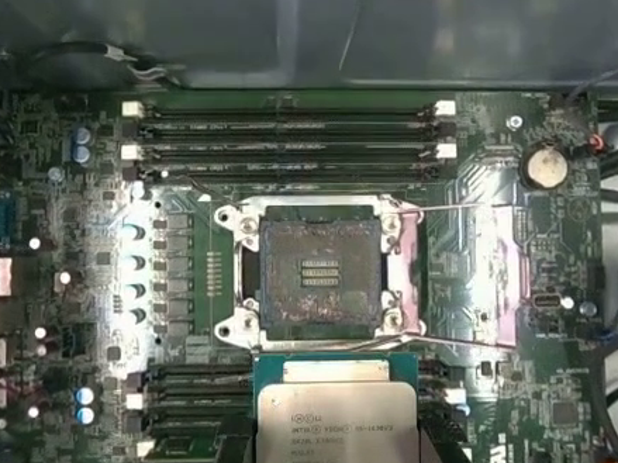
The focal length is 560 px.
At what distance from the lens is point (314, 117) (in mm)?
278

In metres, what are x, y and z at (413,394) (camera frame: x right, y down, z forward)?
(0.027, 0.043, 0.147)

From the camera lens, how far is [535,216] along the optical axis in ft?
0.929

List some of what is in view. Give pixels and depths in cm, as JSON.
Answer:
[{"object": "cpu", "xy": [338, 453], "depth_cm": 14.5}, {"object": "dark metal-framed socket", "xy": [313, 273], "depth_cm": 27.4}]

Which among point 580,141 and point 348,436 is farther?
point 580,141

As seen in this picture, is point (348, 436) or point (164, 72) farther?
point (164, 72)

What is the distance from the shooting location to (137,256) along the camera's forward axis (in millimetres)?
272

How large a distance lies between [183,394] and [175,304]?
44 mm

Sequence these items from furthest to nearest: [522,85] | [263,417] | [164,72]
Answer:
[522,85], [164,72], [263,417]

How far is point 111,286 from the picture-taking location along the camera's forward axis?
27.3cm

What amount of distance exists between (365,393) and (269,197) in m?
0.147

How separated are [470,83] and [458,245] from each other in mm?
81

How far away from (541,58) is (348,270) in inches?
5.12

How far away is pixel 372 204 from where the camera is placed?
0.913 ft

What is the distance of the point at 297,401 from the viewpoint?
0.145 meters

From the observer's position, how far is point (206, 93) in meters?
0.277

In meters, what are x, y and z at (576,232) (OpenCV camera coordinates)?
(0.137, 0.001, 0.284)

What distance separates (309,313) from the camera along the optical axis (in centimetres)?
27.4
